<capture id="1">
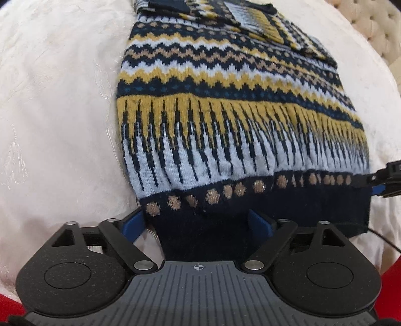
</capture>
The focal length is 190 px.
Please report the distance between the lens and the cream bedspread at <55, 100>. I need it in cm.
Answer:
about 13.2 centimeters
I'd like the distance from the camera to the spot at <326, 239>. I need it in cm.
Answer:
about 7.7 centimeters
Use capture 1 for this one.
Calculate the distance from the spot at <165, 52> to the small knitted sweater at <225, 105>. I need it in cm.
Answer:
about 8.7 centimeters
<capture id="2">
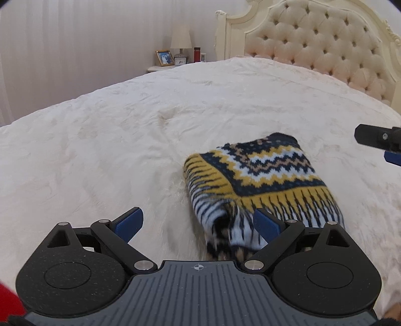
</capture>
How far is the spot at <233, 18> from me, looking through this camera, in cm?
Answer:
about 104.8 centimeters
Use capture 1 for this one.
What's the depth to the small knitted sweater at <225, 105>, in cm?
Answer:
about 16.7 centimeters
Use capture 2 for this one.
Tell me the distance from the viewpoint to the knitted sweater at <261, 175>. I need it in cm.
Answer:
about 24.4 centimeters
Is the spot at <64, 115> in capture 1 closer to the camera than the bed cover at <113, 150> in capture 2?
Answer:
yes
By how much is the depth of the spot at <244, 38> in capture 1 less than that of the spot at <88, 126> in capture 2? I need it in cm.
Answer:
19.7 centimeters
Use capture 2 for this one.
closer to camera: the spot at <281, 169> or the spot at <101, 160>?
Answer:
the spot at <281, 169>
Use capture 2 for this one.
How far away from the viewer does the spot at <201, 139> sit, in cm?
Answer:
about 38.5 centimeters
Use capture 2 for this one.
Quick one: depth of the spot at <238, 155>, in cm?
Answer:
about 28.3 centimeters
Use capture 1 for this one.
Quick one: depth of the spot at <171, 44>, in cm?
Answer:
about 17.7 centimeters
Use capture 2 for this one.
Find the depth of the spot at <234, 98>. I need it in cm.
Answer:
about 56.9 centimeters
